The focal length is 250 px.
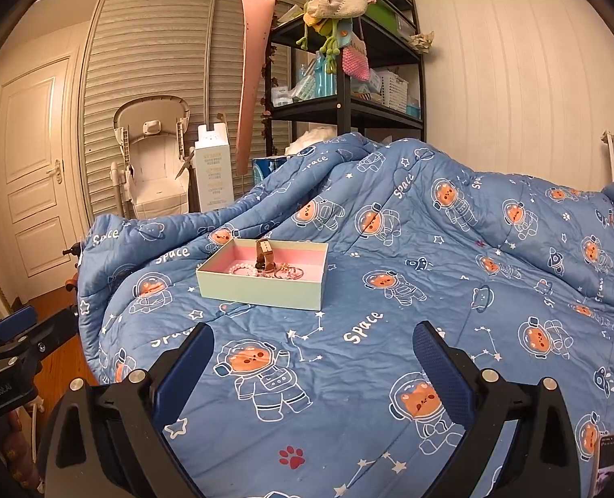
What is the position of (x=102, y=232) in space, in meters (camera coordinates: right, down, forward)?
(-0.412, -0.035, 0.376)

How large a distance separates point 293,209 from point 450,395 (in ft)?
1.82

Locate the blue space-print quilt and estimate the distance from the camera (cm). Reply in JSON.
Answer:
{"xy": [393, 355], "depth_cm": 26.4}

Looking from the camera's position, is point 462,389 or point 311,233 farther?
point 311,233

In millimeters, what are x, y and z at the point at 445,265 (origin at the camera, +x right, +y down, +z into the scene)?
(288, 33, 458)

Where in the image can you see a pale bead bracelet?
[243, 269]

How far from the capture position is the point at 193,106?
4.346ft

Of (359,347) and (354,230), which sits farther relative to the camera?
(354,230)

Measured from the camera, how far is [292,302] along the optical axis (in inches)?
14.04

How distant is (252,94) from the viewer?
2.924ft

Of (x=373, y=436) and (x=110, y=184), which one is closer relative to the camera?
(x=373, y=436)

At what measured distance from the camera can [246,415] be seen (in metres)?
0.19

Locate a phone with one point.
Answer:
(609,460)

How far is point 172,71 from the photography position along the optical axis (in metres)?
1.13

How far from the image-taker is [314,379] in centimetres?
23.9

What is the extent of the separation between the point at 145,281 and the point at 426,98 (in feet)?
5.30

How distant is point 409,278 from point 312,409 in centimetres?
30.4

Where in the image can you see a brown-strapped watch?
(265, 256)

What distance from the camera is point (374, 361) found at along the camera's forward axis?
258mm

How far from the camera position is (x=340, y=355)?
0.27 metres

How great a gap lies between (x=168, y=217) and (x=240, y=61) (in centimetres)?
165.9
